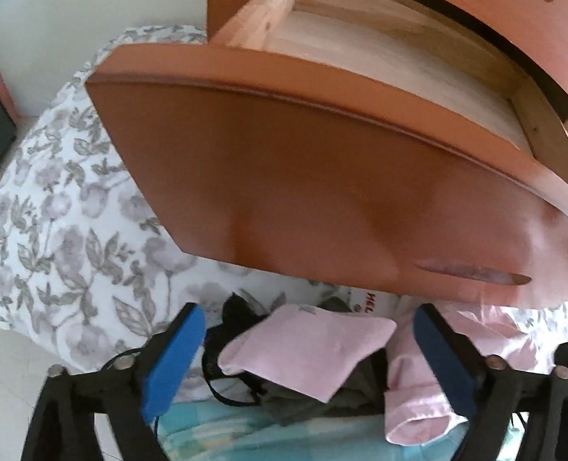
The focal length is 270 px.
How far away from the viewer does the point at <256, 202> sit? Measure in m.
0.099 m
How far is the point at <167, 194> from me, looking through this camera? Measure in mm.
105 mm
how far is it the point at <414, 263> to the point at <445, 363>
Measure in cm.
6.5 cm
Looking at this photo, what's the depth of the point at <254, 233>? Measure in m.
0.127 m
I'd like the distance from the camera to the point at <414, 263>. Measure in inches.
5.1 in
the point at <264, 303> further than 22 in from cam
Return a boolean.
False
